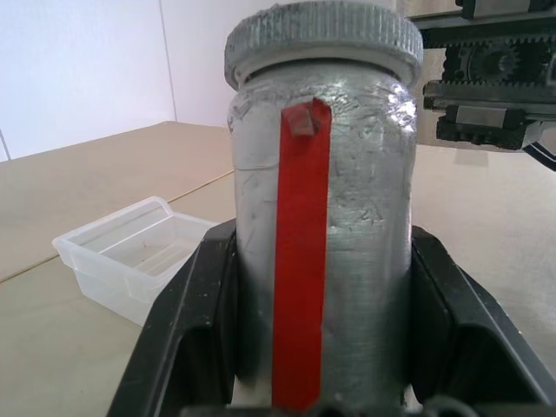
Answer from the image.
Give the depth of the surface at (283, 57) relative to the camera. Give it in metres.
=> 0.065 m
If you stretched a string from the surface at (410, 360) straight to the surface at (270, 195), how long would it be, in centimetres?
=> 4.5 cm
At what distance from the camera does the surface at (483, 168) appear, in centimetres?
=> 50.0 cm
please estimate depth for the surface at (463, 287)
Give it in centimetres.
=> 6.4 cm
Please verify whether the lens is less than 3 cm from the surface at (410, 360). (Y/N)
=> N
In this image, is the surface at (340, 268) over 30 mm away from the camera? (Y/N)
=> Y
